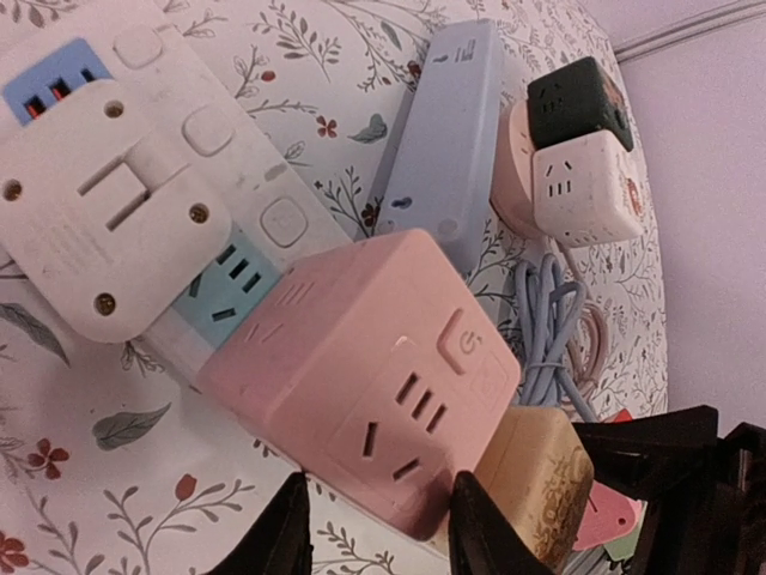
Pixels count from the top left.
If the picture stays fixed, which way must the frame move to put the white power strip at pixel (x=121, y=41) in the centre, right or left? left
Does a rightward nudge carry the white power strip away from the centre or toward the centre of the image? toward the centre
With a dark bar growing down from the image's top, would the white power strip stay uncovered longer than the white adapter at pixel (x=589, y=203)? no
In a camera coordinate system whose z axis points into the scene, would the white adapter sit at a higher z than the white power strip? yes
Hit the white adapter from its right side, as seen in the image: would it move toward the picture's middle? yes
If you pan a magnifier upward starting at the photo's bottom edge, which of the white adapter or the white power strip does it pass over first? the white adapter
